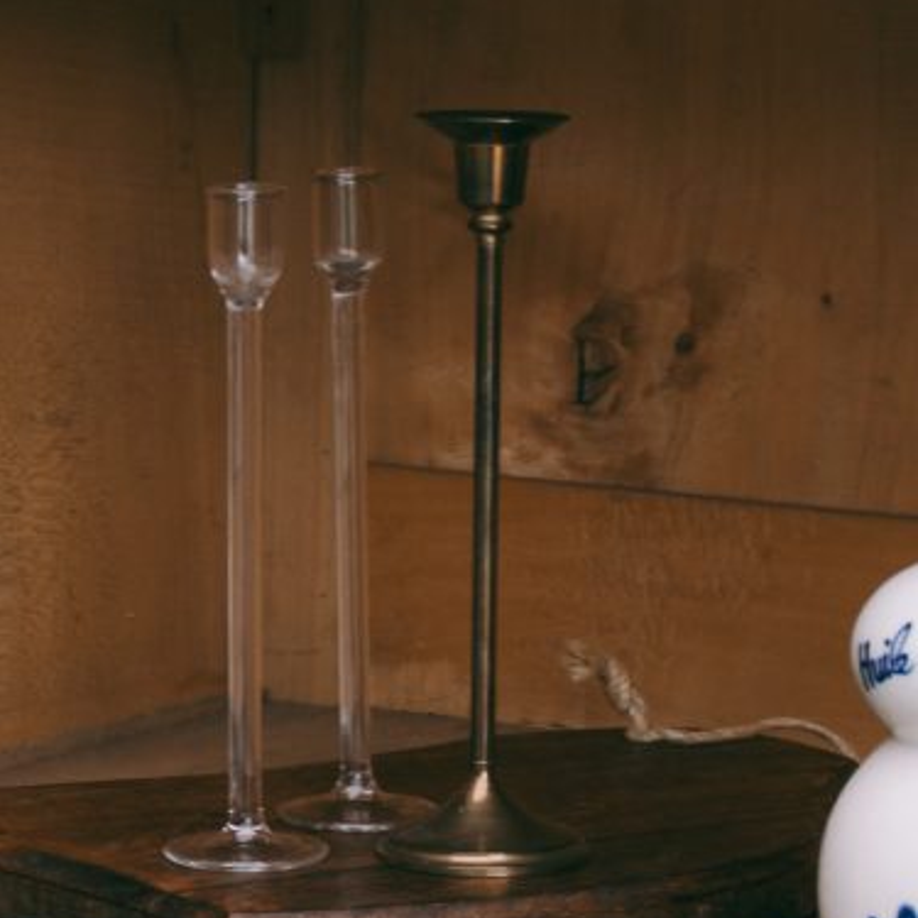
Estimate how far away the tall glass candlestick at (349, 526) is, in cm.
206.3
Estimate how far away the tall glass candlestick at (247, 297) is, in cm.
200.2
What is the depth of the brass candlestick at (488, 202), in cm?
199.9
